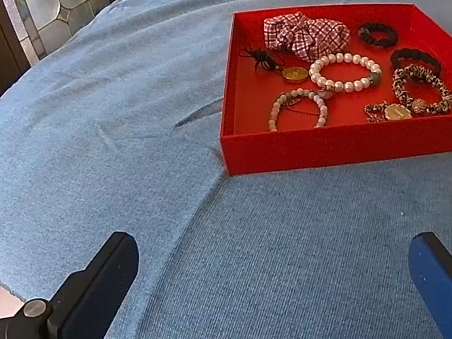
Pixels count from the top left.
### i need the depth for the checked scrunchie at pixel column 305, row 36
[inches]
about 13.3 inches

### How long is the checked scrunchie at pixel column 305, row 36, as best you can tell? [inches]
about 3.7 inches

